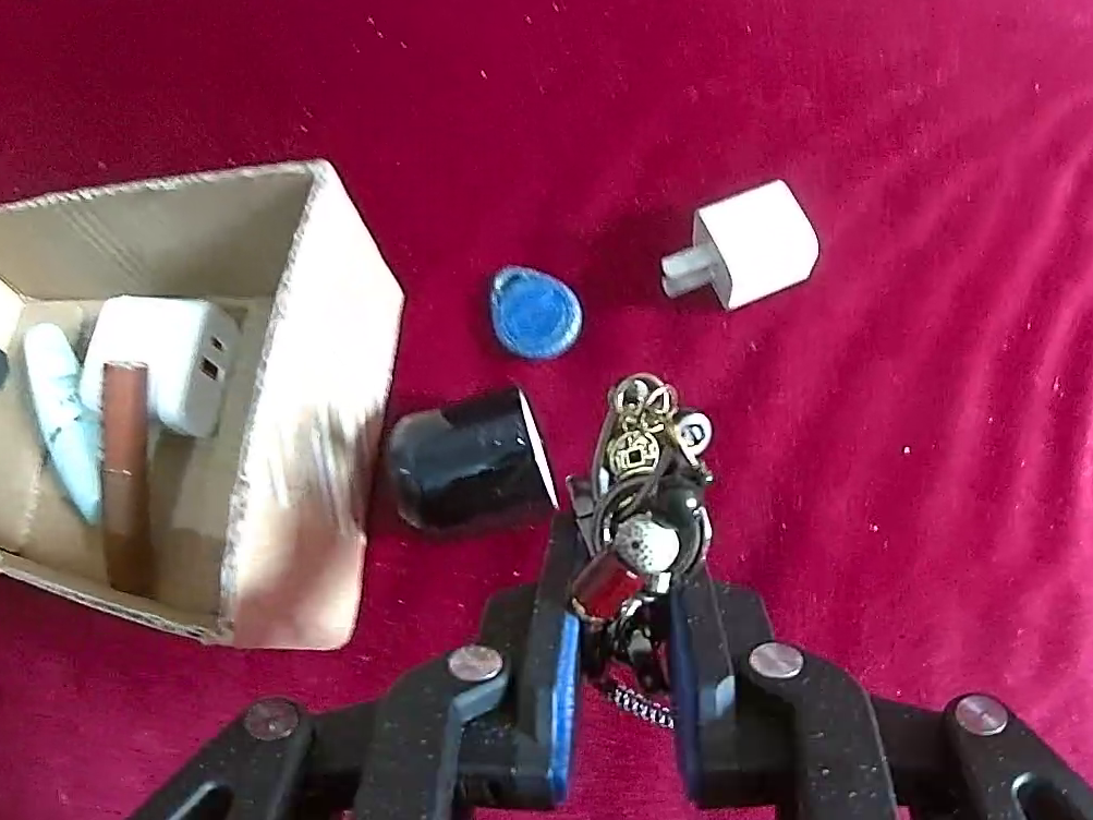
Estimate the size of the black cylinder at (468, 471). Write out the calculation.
Physical span ≈ 3.3 cm
Endpoints: (450, 404), (485, 531)
Span in pixels = √((485 - 450)² + (531 - 404)²) = 132 px
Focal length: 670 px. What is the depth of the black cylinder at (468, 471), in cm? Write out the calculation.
Distance from the camera = focal length × physical span / span in pixels = 670 × 3.3 / 132 = 16.8 cm
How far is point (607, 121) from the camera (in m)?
0.232
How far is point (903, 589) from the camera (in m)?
0.176
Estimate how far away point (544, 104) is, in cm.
23.5
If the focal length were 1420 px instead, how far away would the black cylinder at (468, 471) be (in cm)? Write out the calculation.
Distance from the camera = focal length × physical span / span in pixels = 1420 × 3.3 / 132 = 35.5 cm
